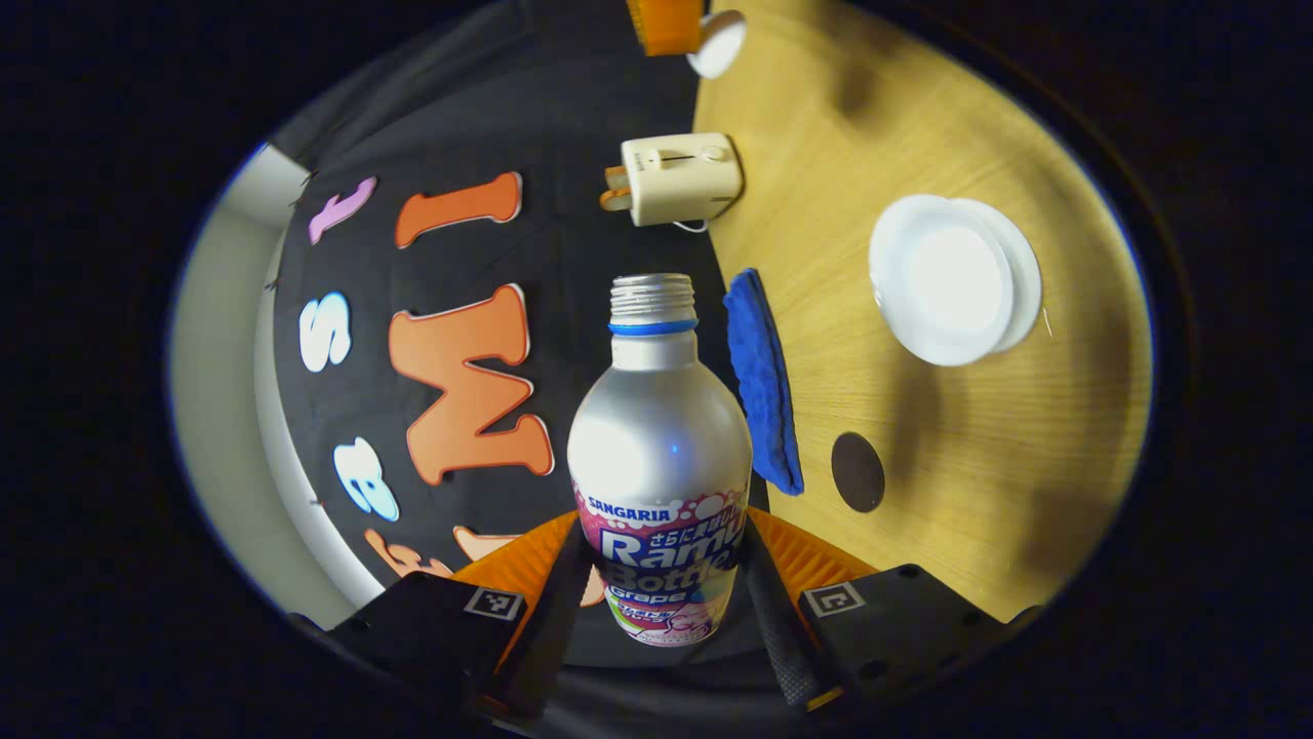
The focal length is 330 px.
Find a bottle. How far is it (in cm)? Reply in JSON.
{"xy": [659, 453], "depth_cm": 8.6}
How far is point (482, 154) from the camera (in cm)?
45.2
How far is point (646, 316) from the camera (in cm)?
9.2
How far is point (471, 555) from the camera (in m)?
0.476
